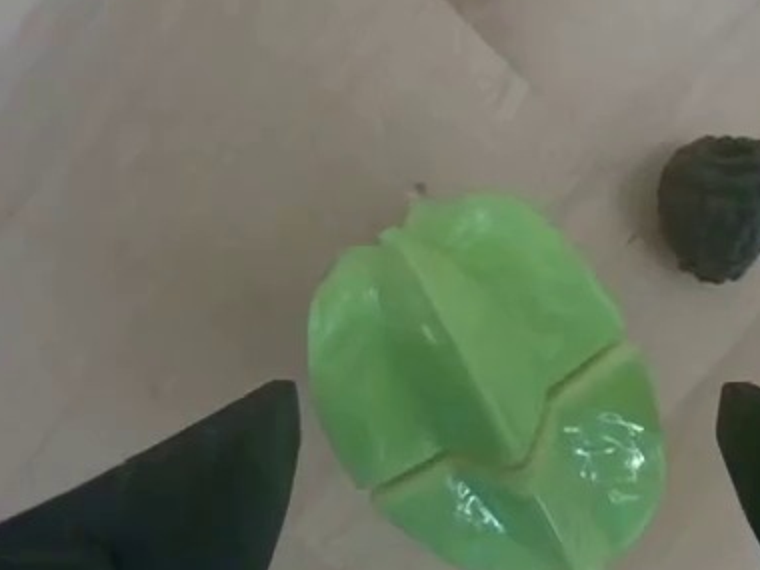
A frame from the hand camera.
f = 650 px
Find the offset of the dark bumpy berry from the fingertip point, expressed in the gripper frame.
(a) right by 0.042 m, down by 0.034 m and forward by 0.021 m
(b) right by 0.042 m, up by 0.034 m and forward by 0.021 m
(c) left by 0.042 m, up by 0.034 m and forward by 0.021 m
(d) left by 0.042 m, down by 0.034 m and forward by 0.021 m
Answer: (b)
